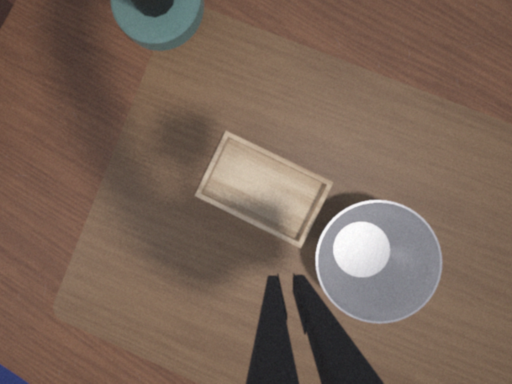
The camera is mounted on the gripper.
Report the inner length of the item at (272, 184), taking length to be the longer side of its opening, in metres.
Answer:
Roughly 0.104 m
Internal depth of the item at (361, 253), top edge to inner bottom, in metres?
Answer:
Roughly 0.044 m
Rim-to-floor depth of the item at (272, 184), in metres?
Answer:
Roughly 0.014 m
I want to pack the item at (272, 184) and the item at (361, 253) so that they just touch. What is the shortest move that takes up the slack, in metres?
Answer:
Roughly 0.015 m
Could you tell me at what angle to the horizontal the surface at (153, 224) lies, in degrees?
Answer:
Roughly 0 deg
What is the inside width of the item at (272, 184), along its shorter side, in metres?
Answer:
Roughly 0.061 m
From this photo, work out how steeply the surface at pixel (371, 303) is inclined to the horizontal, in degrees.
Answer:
Roughly 63 deg
